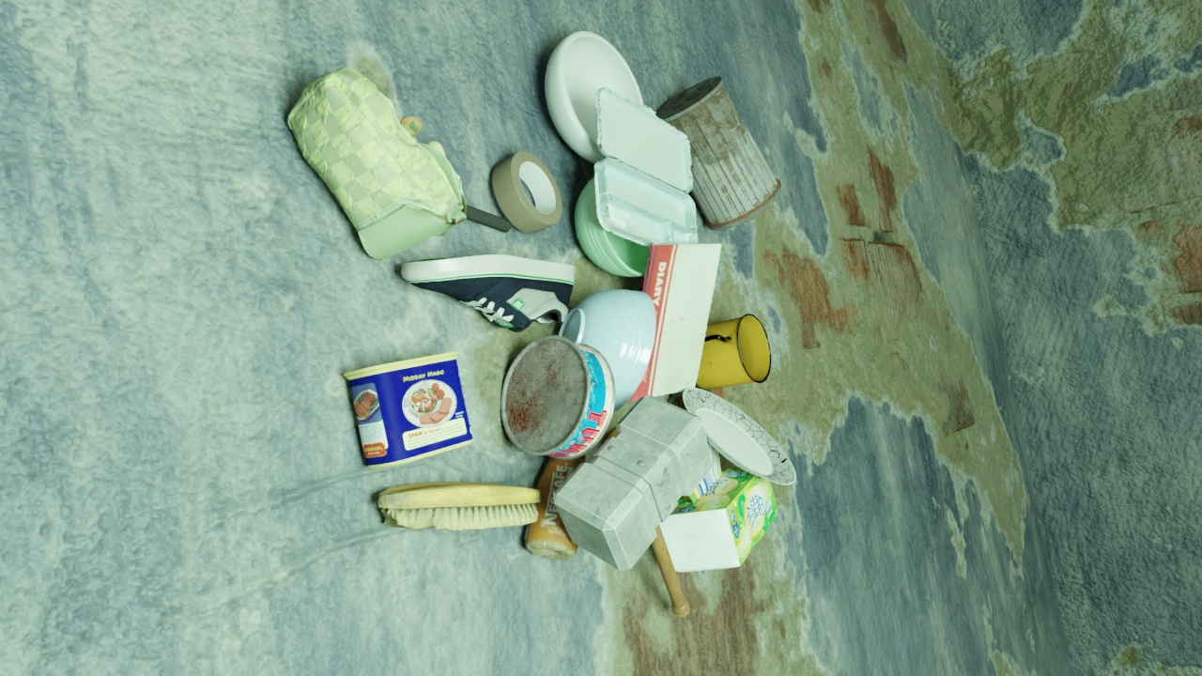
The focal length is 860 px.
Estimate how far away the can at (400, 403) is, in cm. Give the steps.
Opposite edges: (354, 421), (464, 398)
Physical size across the line of sight ≈ 10.7 cm
Size in pixels = √((464 − 354)² + (421 − 398)²) = 112 px
Distance from the camera = focal length × physical size ÷ size in pixels = 860 × 10.7 ÷ 112 = 82.2 cm
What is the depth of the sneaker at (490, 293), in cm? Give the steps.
Opposite edges: (400, 276), (570, 301)
Physical size across the line of sight ≈ 18.5 cm
Size in pixels = √((570 − 400)² + (301 − 276)²) = 172 px
Distance from the camera = focal length × physical size ÷ size in pixels = 860 × 18.5 ÷ 172 = 92.5 cm
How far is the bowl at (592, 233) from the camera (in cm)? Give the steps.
Opposite edges: (578, 196), (643, 276)
Physical size across the line of sight ≈ 13.4 cm
Size in pixels = √((643 − 578)² + (276 − 196)²) = 103 px
Distance from the camera = focal length × physical size ÷ size in pixels = 860 × 13.4 ÷ 103 = 111.9 cm
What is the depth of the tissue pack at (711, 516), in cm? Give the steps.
Opposite edges: (661, 523), (772, 522)
Physical size across the line of sight ≈ 14.5 cm
Size in pixels = √((772 − 661)² + (523 − 522)²) = 111 px
Distance from the camera = focal length × physical size ÷ size in pixels = 860 × 14.5 ÷ 111 = 112.3 cm
